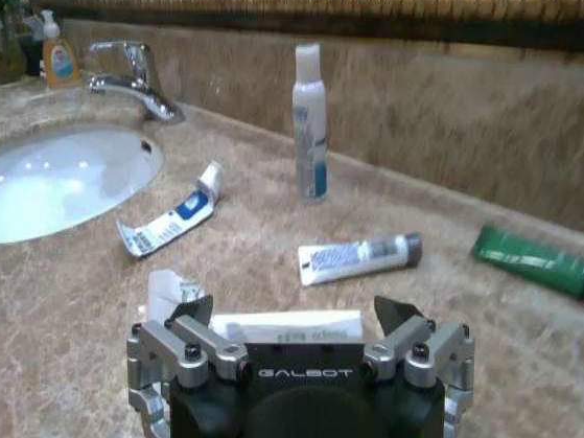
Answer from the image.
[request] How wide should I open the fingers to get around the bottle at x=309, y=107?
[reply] 3.6 centimetres
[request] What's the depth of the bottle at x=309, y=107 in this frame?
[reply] 38.3 centimetres
